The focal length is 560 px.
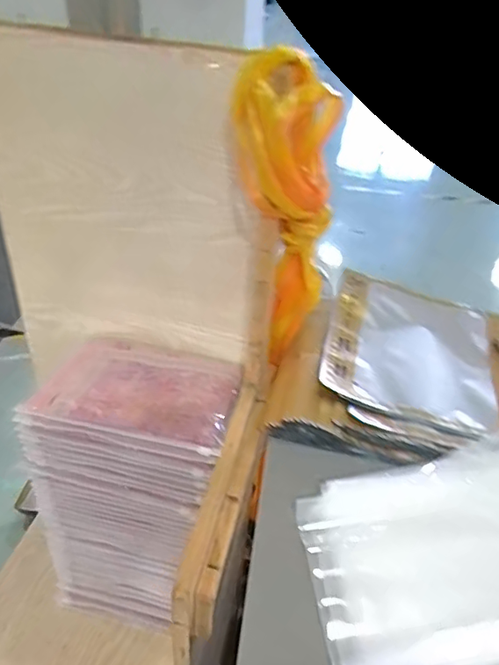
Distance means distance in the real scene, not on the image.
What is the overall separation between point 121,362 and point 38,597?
42.3cm

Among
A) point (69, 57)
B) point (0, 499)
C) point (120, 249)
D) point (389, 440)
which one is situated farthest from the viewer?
point (0, 499)

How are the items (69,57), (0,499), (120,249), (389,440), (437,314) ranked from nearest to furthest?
(69,57) < (389,440) < (120,249) < (437,314) < (0,499)

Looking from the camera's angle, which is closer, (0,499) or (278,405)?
(278,405)

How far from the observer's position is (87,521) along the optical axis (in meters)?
0.699

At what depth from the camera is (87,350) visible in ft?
2.279

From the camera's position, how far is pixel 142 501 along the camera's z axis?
0.658 m

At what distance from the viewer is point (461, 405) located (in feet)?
2.082

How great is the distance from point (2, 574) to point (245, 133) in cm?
74.4

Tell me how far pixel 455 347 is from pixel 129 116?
0.471 meters

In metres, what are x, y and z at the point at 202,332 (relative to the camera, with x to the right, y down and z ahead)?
(-0.059, 0.000, 0.701)

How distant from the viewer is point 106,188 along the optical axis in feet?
1.986

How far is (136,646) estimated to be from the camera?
77.4cm

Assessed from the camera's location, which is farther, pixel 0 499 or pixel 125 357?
pixel 0 499

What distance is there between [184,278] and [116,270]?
8.6 centimetres

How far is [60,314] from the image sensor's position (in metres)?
0.721

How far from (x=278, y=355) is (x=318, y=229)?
19.2 cm

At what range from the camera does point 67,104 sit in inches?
21.77

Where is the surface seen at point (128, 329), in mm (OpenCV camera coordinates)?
(-157, -3, 726)

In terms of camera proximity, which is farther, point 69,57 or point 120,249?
point 120,249

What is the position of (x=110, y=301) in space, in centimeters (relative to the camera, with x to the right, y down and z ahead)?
(-17.5, -3.8, 70.3)

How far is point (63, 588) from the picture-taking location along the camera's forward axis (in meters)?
0.801

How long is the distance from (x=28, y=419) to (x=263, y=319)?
27.8 cm
